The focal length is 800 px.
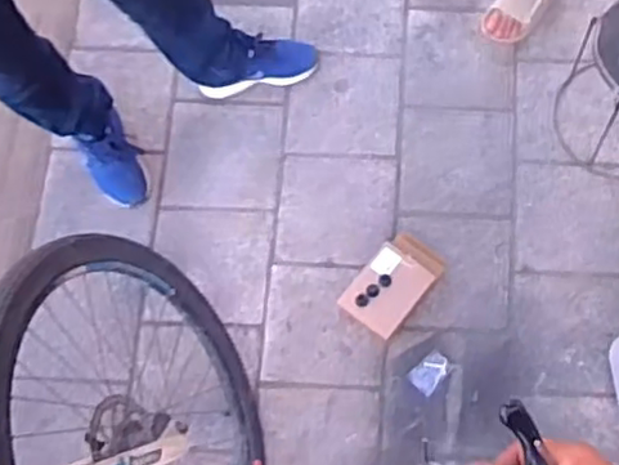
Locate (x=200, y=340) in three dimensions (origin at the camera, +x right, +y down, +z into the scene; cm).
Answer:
(-19.0, 19.7, 147.4)

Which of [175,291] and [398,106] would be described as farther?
[398,106]

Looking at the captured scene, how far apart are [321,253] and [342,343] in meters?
0.198

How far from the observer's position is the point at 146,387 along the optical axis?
1.312 m

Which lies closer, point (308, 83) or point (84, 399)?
point (84, 399)

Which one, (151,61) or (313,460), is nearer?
(313,460)

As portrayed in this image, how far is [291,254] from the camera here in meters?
1.672

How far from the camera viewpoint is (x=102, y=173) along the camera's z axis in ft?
5.630

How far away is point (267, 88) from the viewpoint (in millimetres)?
1817

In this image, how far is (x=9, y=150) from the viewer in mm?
1855

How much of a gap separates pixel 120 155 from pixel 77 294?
51.5 cm

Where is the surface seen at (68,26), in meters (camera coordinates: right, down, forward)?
(-0.522, -0.453, 1.950)

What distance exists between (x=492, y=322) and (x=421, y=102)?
51.7cm

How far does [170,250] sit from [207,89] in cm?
36.4

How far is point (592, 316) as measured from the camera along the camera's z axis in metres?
1.533

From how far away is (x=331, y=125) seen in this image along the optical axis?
1.775 metres

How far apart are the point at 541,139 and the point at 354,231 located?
44.1cm

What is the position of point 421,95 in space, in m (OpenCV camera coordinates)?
(0.249, -0.296, 1.756)

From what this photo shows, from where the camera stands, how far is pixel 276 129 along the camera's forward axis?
70.54 inches

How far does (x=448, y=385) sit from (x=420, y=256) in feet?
0.860

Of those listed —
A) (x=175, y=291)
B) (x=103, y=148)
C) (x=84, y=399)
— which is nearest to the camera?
(x=84, y=399)

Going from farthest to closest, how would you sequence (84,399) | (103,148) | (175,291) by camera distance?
1. (103,148)
2. (175,291)
3. (84,399)

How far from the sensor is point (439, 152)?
169.7 centimetres
